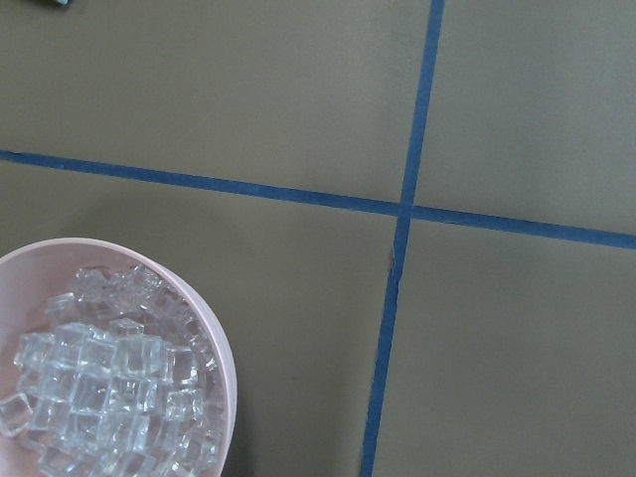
<question>Depth check: which is nearer the camera, point (175, 386) or point (336, 195)?</question>
<answer>point (175, 386)</answer>
<question>How much farther off is point (155, 142) than point (193, 425)? [cm] Leave out the unit.</question>
<answer>7.5</answer>
<question>Quick check: how far is point (193, 425) from point (564, 98)? [cm] Leave out the unit.</question>
<answer>35.4</answer>
<question>Work out how far point (228, 107) is from the camera's viewpoint. [cm] Leave out the unit.</question>
<answer>37.6</answer>
<question>Calculate the distance from point (210, 196) to point (155, 142). [cm] Leave out the unit.</question>
<answer>6.7</answer>
<question>How far is point (564, 98) from where the picture was taken? [cm] Leave out the unit.</question>
<answer>34.2</answer>
<question>What's the depth of point (210, 196) in this frame? [cm] Leave out the unit.</question>
<answer>37.3</answer>
